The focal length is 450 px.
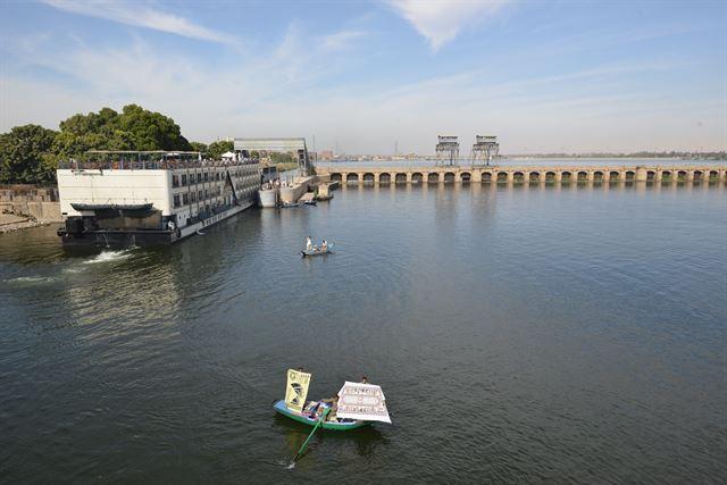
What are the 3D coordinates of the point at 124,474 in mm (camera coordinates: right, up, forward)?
(-12401, -12018, 23312)

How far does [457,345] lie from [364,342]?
307 inches

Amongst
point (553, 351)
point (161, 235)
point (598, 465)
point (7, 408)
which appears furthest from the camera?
point (161, 235)

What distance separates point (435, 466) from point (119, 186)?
66853 mm

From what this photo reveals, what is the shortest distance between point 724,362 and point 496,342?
17.0 metres

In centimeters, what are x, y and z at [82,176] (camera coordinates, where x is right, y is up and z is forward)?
(-4386, 1028, 7012)

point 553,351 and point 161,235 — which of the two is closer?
point 553,351

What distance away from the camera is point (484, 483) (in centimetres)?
2306

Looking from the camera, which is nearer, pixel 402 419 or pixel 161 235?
pixel 402 419

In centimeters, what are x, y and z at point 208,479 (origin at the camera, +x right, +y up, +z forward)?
(-788, -1206, 2284)

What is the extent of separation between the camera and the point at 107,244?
240 ft

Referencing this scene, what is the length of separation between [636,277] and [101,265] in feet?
231

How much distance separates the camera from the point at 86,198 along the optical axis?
7112 centimetres

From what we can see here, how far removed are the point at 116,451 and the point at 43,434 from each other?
5221mm

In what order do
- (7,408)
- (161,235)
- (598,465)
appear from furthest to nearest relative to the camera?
(161,235) → (7,408) → (598,465)

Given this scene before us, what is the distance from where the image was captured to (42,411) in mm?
28531

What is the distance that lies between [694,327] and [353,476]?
118ft

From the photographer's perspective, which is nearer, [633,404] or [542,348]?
[633,404]

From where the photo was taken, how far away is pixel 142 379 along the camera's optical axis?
32.1 metres

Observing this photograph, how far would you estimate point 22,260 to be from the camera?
210 feet

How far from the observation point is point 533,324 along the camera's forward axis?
4203 centimetres

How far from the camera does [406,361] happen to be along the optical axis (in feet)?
114

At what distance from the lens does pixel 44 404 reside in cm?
2925
